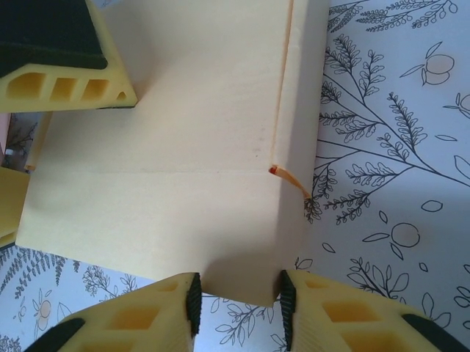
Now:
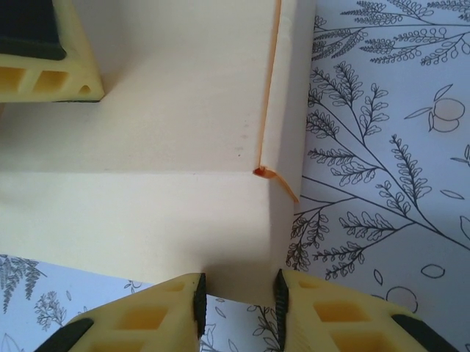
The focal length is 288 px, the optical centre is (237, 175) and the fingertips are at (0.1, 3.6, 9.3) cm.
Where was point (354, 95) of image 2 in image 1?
[353, 62]
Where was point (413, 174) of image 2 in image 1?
[409, 124]
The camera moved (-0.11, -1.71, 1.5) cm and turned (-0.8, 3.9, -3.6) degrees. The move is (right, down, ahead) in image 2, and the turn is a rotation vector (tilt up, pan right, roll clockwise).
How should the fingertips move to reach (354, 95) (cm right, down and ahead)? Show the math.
Same point in image 1: (353, 62)
Lens distortion: small
Without the rotation = (353, 62) rotated by (0.8, -3.9, 3.6) degrees = (338, 67)
Parallax in y = 67 − 95 = -28 px
Pixels from centre = 67 − 175 = -108 px
Depth = (focal length × move down − pixels from centre × move ahead) / parallax = (288 × (-1.71) − (-108) × 1.5) / (-28) = (-492.48 − (-162)) / (-28) = -330.48 / (-28) = 11.8 cm
Right of the camera = (x − centre x) × depth / focal length = (354 − 237) × 11.8 / 288 = 4.8 cm
Down from the camera = (y − centre y) × depth / focal length = (95 − 175) × 11.8 / 288 = -3.3 cm
Offset = (right, down, depth) − fingertips = (4.8, -3.3, 11.8) − (0.1, 3.6, 9.3) = (4.7, -6.9, 2.5) cm
Would closing now pinch that exact spot? no
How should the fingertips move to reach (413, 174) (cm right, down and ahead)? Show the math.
Same point in image 1: (409, 124)
Lens distortion: small
Without the rotation = (409, 124) rotated by (0.8, -3.9, 3.6) degrees = (387, 132)
Parallax in y = 132 − 174 = -42 px
Pixels from centre = 132 − 175 = -43 px
Depth = (focal length × move down − pixels from centre × move ahead) / parallax = (288 × (-1.71) − (-43) × 1.5) / (-42) = (-492.48 − (-64.5)) / (-42) = -427.98 / (-42) = 10.2 cm
Right of the camera = (x − centre x) × depth / focal length = (413 − 237) × 10.2 / 288 = 6.2 cm
Down from the camera = (y − centre y) × depth / focal length = (174 − 175) × 10.2 / 288 = 0.0 cm
Offset = (right, down, depth) − fingertips = (6.2, 0.0, 10.2) − (0.1, 3.6, 9.3) = (6.1, -3.6, 0.9) cm
Would closing now pinch that exact spot? no
